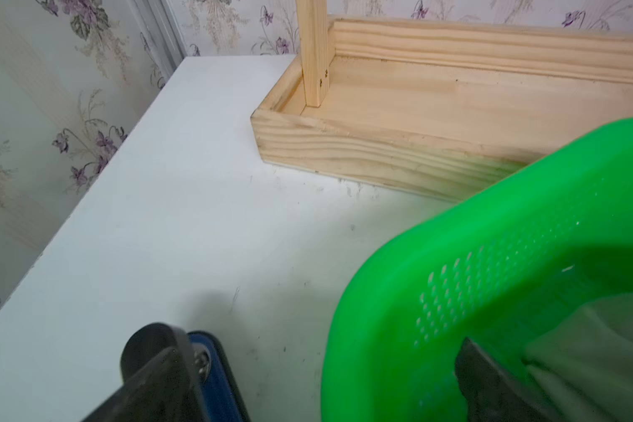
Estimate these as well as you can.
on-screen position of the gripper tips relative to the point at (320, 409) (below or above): Above.
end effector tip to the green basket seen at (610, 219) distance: 21.2 cm.
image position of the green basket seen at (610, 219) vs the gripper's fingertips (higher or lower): Higher.
